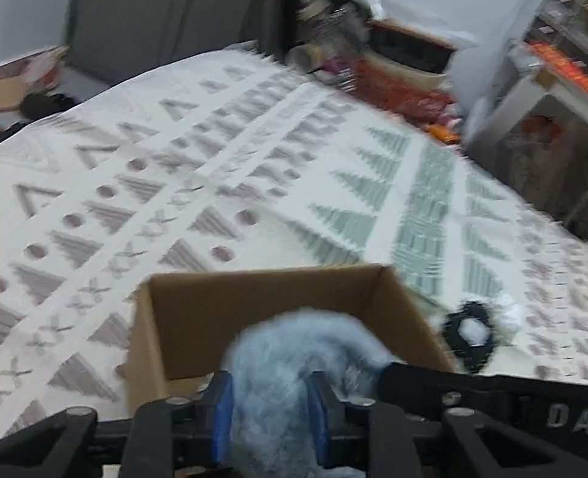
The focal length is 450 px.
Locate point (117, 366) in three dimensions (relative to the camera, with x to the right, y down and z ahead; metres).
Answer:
(-0.116, 0.083, 0.274)

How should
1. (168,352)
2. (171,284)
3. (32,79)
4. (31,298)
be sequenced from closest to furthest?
(171,284)
(168,352)
(31,298)
(32,79)

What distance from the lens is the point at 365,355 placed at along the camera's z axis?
0.156 meters

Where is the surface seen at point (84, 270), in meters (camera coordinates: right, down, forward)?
(-0.160, 0.022, 0.320)

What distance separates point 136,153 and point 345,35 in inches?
23.19

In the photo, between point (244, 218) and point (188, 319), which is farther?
point (244, 218)

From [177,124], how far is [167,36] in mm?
992

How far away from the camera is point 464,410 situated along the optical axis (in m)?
0.093

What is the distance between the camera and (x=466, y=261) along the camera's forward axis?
0.483 meters

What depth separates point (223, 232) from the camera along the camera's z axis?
393 millimetres

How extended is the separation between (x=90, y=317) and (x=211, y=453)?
23.7 centimetres

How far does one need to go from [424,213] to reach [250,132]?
0.234 m

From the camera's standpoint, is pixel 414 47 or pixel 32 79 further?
pixel 32 79

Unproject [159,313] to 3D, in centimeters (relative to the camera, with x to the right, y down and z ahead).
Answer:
(-7.3, 4.0, 23.5)

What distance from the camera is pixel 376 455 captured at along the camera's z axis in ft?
0.248

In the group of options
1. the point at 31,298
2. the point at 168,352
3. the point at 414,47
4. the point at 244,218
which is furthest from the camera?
the point at 414,47

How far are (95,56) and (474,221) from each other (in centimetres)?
143.6

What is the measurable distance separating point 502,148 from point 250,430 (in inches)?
42.84

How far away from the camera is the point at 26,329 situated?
265mm

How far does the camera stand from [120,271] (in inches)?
13.05

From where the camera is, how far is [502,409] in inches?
3.72

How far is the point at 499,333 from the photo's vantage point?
40.1 cm

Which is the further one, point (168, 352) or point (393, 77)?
point (393, 77)
